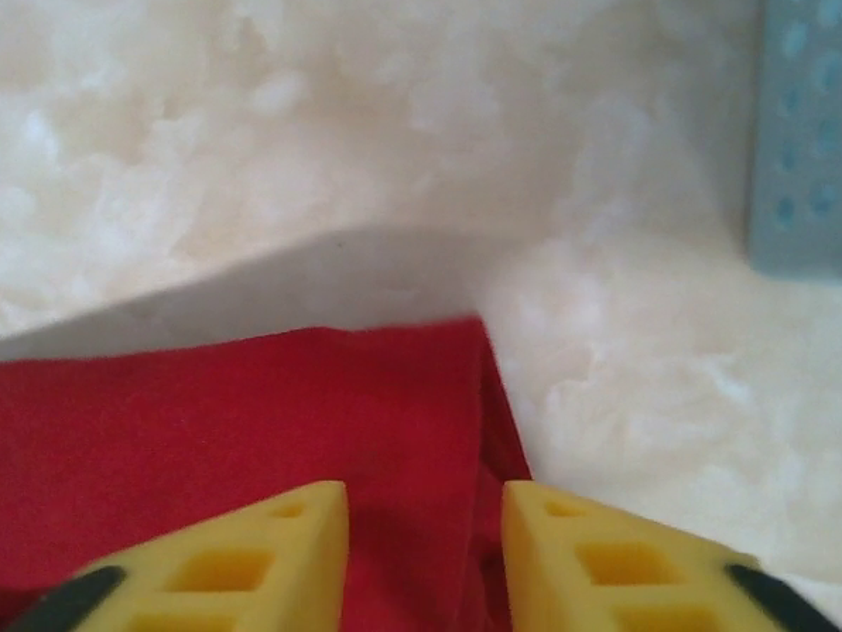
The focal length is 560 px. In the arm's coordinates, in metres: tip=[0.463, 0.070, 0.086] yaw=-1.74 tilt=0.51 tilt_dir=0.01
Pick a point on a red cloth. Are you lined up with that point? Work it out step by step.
Red cloth: pixel (101, 454)
Going straight down, the gripper lands at: (447, 433)
Error right in the picture ≈ -0.101 m
Error up in the picture ≈ -0.006 m
Picture right, in the arm's axes = (cos(yaw), sin(yaw)) = (cos(-1.74), sin(-1.74)) = (-0.168, -0.986)
Picture up, in the arm's axes = (-sin(yaw), cos(yaw)) = (0.986, -0.168)
Move = error right · picture right + error up · picture up = -0.101 · (-0.168, -0.986) + (-0.006) · (0.986, -0.168) = (0.011, 0.101) m
New position = tip + move = (0.463, 0.070) + (0.011, 0.101) = (0.474, 0.171) m
Length of the move = √(0.011² + 0.101²) = 0.102 m
Lined up (within 0.02 m)? 0.102 ≥ 0.02, so no
